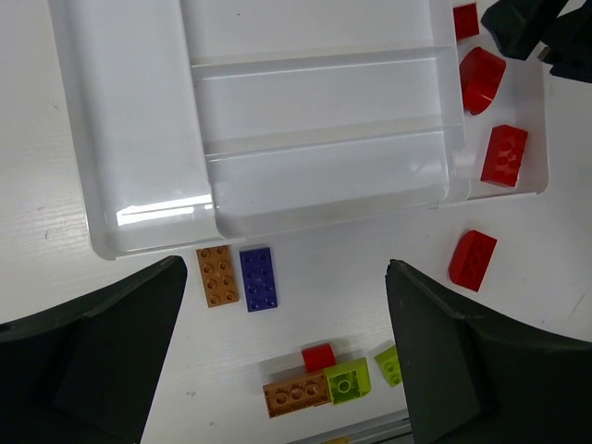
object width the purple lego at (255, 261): 3.1cm.
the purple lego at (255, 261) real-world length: 6.3cm.
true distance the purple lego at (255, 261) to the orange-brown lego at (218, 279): 4.1cm.
